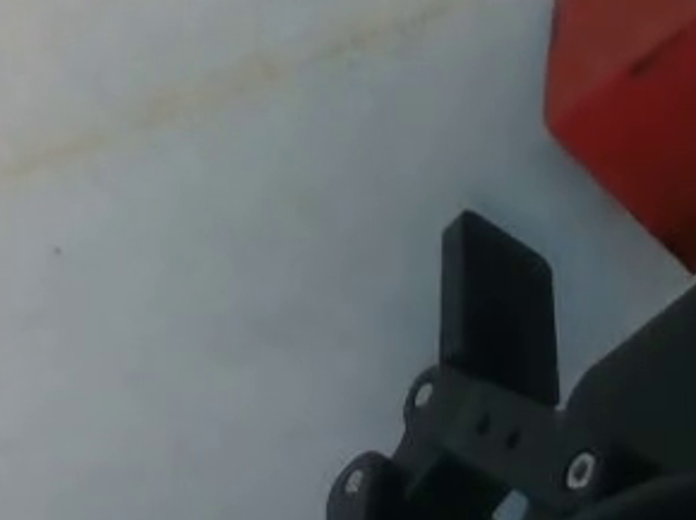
distance from camera to the spot at <214, 195> (centimetres): 29.5
the spot at <6, 499> z-depth (centimetres): 35.6
the spot at <375, 267> depth estimate (centimetres): 30.0
the spot at <6, 499> → the spot at <363, 257> length (centimetres): 11.6
depth to the spot at <363, 257> (centimetres): 29.9
